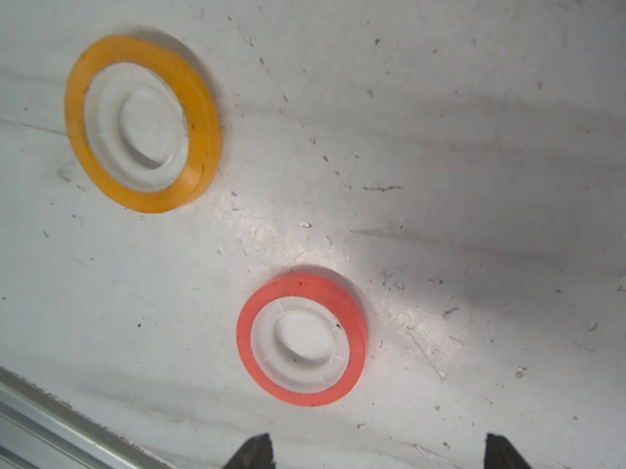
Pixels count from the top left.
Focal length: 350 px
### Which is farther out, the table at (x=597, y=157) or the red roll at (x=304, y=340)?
the red roll

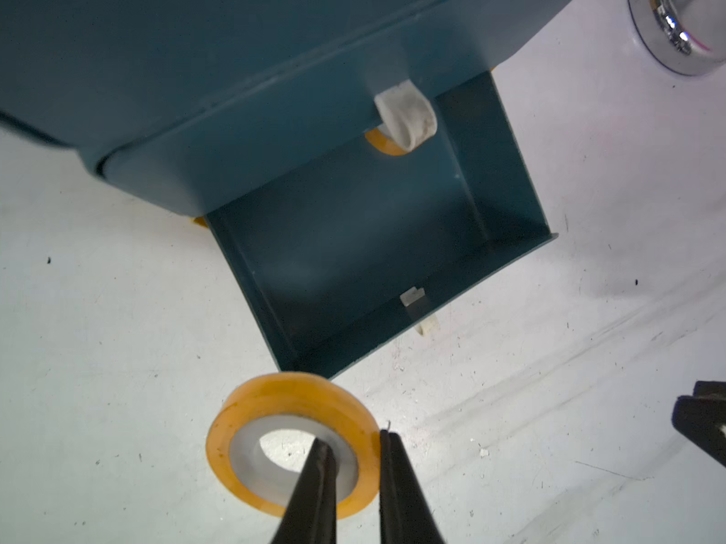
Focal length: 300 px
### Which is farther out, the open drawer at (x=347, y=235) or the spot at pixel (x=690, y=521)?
the spot at pixel (x=690, y=521)

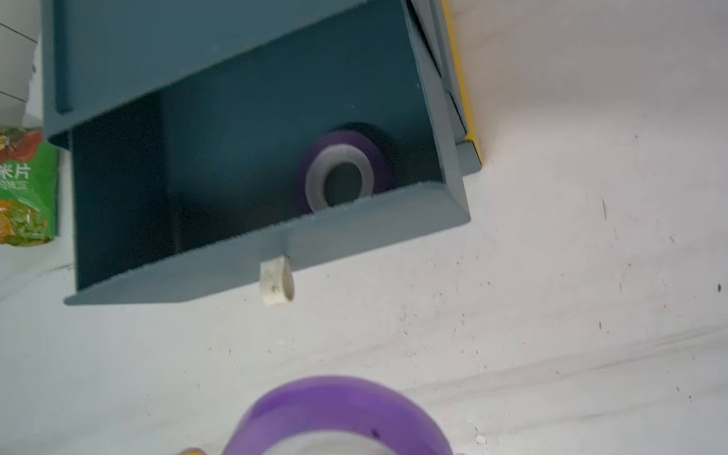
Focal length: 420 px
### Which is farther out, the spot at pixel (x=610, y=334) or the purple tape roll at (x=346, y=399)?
the spot at pixel (x=610, y=334)

